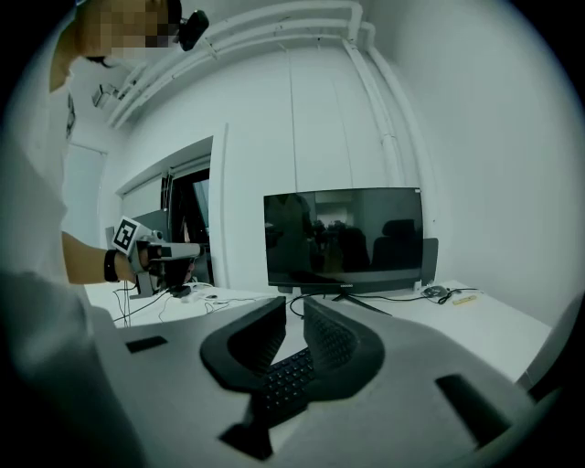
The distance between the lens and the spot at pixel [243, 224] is 797 mm.
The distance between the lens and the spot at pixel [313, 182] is 734 mm.
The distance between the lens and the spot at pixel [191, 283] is 651 mm.
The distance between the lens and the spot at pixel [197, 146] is 887 mm.
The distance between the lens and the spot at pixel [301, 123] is 735 mm.
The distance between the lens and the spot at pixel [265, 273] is 783 mm.
